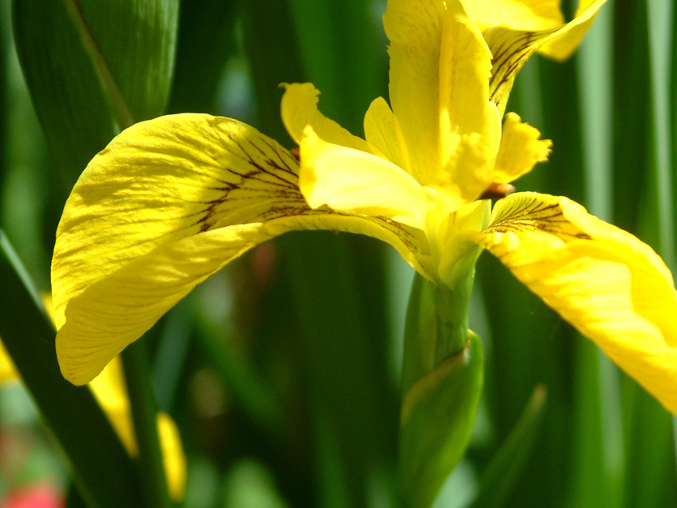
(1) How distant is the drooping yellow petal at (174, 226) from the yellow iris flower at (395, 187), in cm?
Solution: 3
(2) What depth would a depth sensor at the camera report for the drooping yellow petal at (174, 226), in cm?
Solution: 12
